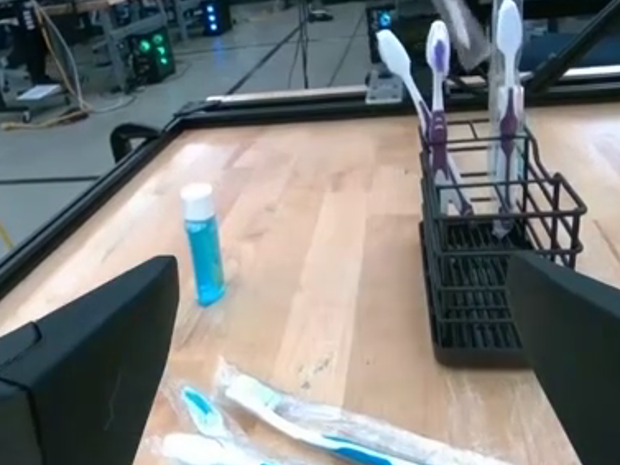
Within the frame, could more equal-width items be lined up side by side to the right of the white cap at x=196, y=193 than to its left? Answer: Yes
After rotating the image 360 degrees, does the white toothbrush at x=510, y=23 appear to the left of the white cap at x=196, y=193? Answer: No
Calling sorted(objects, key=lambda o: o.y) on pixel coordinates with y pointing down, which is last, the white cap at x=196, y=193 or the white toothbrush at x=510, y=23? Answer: The white cap
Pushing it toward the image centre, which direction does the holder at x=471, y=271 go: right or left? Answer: Left
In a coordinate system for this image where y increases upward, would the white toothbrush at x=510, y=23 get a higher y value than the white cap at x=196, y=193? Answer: Yes
